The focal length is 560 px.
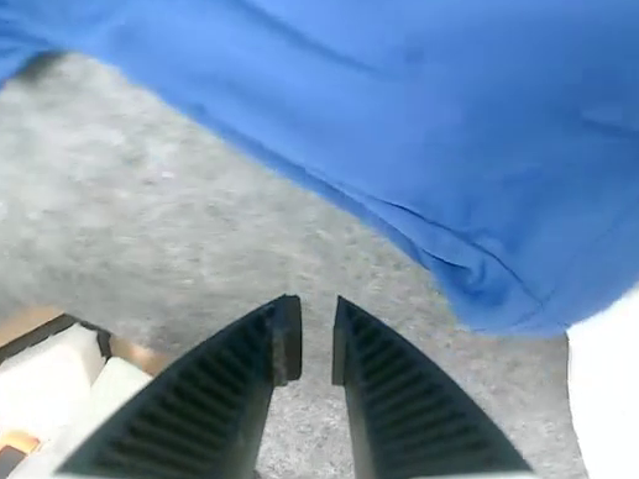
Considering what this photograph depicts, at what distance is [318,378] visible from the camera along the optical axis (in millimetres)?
247

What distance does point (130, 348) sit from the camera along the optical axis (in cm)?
25.2

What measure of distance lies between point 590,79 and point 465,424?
0.423ft

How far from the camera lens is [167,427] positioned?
91 millimetres

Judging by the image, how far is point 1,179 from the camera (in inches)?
8.31

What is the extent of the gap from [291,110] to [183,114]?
0.04 m

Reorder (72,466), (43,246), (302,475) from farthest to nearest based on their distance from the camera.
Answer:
(302,475) > (43,246) > (72,466)

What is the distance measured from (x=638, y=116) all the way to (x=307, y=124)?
0.352 ft

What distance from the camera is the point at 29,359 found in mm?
245

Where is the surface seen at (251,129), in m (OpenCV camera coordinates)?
(-0.023, -0.038, 0.189)

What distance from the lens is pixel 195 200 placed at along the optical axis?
20.7 cm

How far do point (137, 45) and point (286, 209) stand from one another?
7.3cm

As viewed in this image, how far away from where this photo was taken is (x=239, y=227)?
0.21m

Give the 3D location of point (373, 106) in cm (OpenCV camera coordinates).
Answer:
(1.8, -4.4, 18.2)

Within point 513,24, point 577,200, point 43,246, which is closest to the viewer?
point 513,24

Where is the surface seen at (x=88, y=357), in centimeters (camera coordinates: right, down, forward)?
(-9.9, 5.0, 24.4)

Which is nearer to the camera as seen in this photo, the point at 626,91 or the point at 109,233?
the point at 626,91

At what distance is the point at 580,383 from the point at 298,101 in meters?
0.14

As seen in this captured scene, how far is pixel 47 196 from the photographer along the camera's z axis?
213mm

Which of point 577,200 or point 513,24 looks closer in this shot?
point 513,24

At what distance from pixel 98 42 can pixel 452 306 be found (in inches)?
6.16

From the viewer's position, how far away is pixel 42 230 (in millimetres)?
221

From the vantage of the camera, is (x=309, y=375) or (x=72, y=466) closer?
(x=72, y=466)
